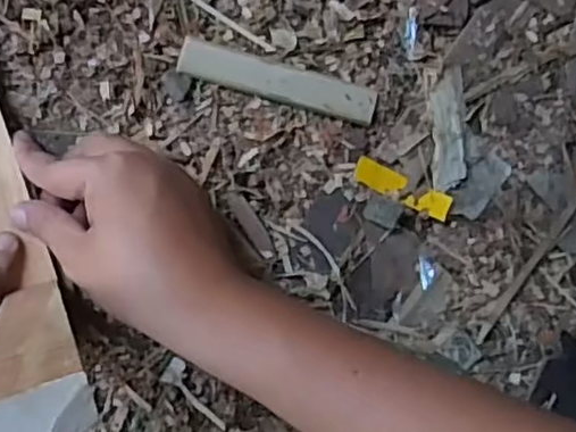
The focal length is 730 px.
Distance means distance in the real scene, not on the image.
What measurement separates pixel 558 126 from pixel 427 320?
163mm

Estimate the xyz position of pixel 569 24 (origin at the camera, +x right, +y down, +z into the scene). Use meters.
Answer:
(0.193, -0.131, 0.506)

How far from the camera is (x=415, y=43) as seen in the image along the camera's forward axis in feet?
1.579

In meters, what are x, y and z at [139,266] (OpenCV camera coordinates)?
(-0.071, 0.024, 0.346)

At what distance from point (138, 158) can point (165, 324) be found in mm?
85

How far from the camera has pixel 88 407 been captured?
18.0 cm

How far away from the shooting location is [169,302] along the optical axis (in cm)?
34.0

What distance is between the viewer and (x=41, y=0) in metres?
0.429

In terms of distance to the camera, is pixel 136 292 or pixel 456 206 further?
pixel 456 206

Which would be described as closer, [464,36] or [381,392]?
[381,392]

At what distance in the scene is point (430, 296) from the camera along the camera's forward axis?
1.556 ft

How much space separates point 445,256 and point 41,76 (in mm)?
281

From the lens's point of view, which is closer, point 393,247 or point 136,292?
point 136,292

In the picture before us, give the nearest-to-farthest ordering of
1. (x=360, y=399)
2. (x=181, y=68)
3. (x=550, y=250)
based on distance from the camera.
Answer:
(x=360, y=399), (x=181, y=68), (x=550, y=250)

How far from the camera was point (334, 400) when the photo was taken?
0.326 metres

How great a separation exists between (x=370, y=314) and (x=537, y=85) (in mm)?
193

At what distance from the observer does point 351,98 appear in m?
0.463

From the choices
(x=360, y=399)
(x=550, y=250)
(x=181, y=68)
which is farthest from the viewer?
(x=550, y=250)

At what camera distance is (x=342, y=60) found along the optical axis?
1.548 ft

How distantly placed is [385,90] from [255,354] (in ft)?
0.712

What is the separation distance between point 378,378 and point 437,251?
17.5cm

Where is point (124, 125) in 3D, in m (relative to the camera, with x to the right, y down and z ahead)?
(-0.100, -0.055, 0.441)

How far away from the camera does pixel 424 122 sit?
18.77 inches
